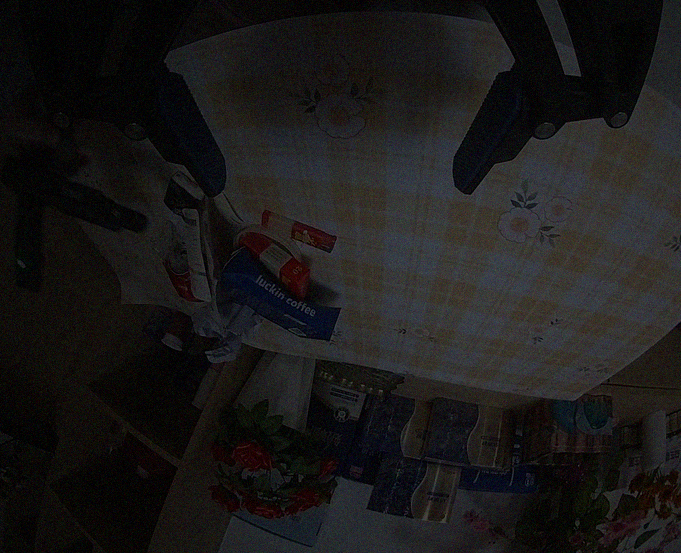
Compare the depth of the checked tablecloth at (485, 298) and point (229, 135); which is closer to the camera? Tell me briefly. Point (229, 135), I think.
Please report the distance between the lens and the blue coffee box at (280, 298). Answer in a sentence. I'd estimate 32.1 centimeters.
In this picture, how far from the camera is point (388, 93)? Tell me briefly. Around 17.9 centimeters.
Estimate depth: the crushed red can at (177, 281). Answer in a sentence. The depth is 42.6 centimeters.
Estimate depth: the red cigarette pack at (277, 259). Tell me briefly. Maybe 32.8 centimeters.
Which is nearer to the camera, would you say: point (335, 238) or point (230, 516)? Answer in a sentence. Point (335, 238) is closer to the camera.
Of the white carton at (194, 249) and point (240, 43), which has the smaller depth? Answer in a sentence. Point (240, 43) is in front.
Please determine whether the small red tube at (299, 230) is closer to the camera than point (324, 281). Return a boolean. true
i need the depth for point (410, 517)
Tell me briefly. Somewhere near 54.0 centimeters.
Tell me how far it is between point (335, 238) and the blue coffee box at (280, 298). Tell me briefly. Looks like 8.8 centimeters.
